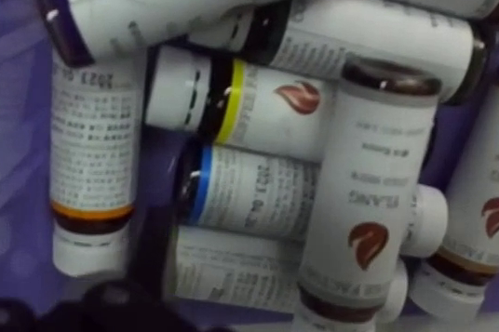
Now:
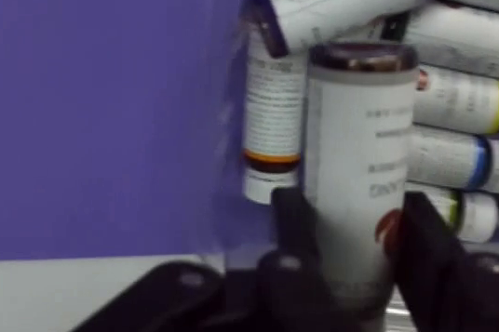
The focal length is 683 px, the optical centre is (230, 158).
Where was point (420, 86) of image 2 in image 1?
[310, 108]
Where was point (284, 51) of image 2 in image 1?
[87, 56]
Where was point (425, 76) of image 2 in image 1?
[315, 94]
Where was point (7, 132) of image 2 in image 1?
out of view
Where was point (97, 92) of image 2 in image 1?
out of view
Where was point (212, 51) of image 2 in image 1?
[7, 50]
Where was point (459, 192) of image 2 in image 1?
hidden
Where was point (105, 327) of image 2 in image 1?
on the gripper
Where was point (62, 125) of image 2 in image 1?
out of view
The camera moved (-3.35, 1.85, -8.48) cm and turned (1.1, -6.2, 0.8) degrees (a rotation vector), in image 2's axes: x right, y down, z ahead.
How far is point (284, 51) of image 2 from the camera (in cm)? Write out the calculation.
Match in image 1: (87, 56)
Lens distortion: small
With the camera's turn undone = (87, 56) rotated by (-1.1, 6.2, -0.8) degrees = (162, 72)
Disparity in x = 162 - 284 = -122 px
Pixels from centre = 162 - 230 = -68 px
Depth = (focal length * move right - pixels from centre * move ahead) / disparity = (683 * (-3.35) - (-68) * (-8.48)) / (-122) = (-2288.05 - 576.64) / (-122) = -2864.69 / (-122) = 23.5 cm
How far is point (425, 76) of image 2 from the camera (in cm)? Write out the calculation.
Match in image 1: (315, 94)
Lens distortion: small
With the camera's turn undone = (315, 94) rotated by (-1.1, 6.2, -0.8) degrees = (390, 104)
Disparity in x = 390 - 425 = -35 px
Pixels from centre = 390 - 230 = 160 px
Depth = (focal length * move right - pixels from centre * move ahead) / disparity = (683 * (-3.35) - 160 * (-8.48)) / (-35) = (-2288.05 - (-1356.8)) / (-35) = -931.25 / (-35) = 26.6 cm
